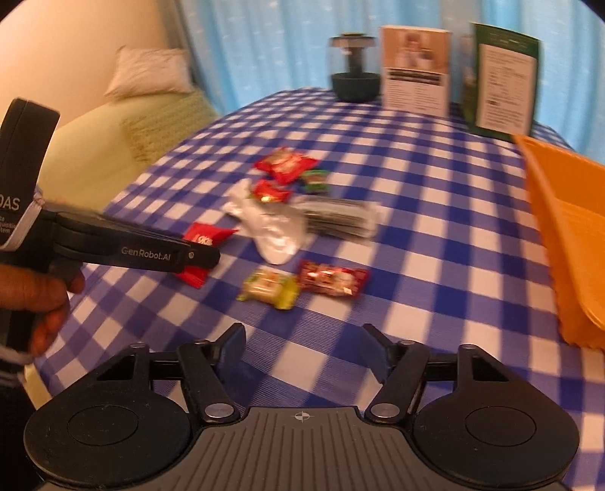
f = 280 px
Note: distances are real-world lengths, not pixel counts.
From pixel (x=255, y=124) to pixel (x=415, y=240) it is 42cm.
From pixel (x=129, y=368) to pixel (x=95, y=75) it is 164cm.
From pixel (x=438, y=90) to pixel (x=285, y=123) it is 30cm.
